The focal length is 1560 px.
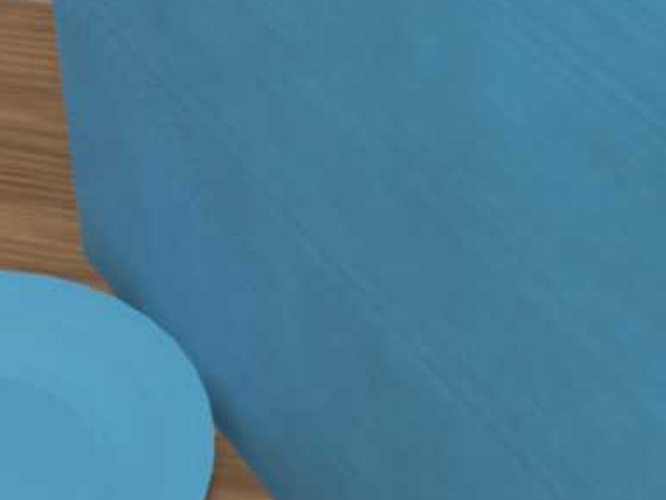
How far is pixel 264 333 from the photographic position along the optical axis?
1.639 ft

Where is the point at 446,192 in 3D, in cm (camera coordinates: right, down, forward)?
(2.7, -1.4, 36.7)

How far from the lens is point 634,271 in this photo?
31.3 centimetres

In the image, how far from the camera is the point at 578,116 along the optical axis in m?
0.310

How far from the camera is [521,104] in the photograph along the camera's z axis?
32.6cm

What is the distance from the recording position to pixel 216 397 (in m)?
0.563

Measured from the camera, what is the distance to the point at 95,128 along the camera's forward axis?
1.879 feet

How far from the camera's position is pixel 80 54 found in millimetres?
558

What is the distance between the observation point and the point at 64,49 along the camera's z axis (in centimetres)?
57.1

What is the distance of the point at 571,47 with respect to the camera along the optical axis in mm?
303
